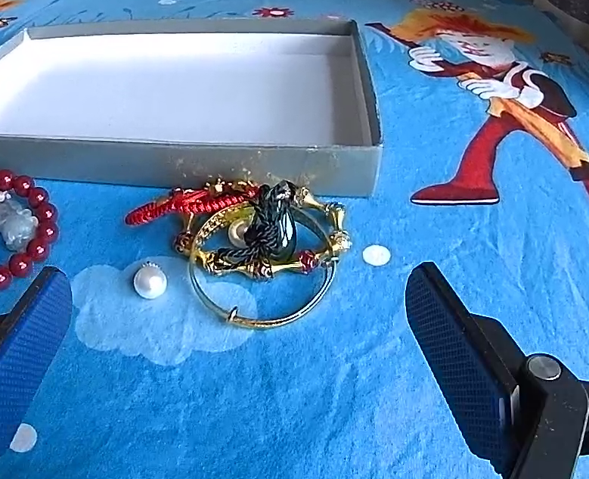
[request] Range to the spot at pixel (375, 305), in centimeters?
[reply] That's 19.2cm.
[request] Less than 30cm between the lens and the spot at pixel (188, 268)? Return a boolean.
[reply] True
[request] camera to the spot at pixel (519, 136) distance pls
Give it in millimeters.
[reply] 280mm from the camera.
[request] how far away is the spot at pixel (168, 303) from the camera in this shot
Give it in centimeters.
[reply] Roughly 18.9cm from the viewpoint.
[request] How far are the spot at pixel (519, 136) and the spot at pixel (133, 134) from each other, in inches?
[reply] Straight line: 9.8in.
